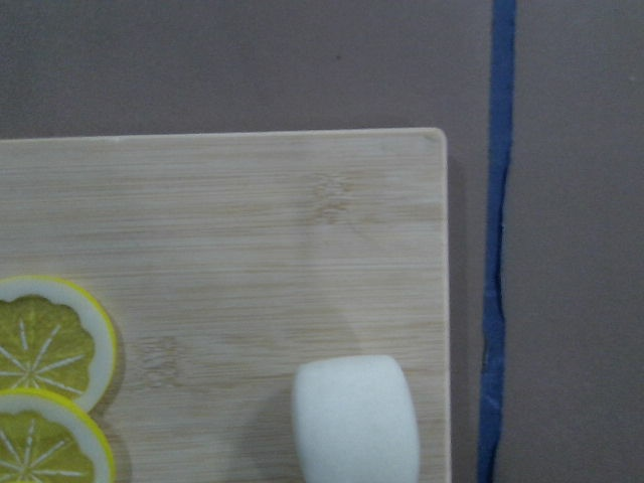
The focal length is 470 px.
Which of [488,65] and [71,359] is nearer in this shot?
[71,359]

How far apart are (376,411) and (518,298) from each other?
8.6 centimetres

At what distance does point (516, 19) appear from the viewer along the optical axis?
7.47 inches

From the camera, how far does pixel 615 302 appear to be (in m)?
0.193

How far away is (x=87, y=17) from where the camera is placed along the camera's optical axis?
0.583ft

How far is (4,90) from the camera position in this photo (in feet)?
0.573

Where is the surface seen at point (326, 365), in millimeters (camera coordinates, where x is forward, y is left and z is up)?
(152, -1, -39)

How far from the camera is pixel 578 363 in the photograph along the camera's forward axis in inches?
7.57

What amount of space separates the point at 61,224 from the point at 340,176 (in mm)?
101

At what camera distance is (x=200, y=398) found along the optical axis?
0.171 meters

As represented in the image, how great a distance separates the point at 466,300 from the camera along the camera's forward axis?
18.9 cm

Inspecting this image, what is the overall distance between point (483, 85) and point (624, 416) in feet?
0.489

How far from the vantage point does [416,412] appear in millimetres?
176

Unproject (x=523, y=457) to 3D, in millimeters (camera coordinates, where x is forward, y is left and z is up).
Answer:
(191, -82, -87)

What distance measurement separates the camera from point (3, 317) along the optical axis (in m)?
0.166

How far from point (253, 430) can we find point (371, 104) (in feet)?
0.437

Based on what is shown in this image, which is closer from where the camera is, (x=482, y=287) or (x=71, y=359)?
(x=71, y=359)

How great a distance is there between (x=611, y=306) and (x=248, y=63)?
0.177 m

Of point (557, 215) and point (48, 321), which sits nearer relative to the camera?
point (48, 321)

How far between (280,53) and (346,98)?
0.101 feet

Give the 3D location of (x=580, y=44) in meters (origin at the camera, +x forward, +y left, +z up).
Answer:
(0.191, -0.106, 0.082)
